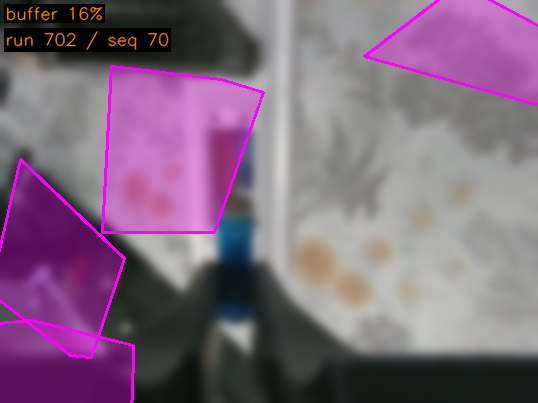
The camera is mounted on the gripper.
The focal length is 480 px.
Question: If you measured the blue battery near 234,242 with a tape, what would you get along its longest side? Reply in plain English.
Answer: It's 39 millimeters long.

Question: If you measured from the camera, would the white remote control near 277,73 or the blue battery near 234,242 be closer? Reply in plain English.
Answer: The blue battery is closest.

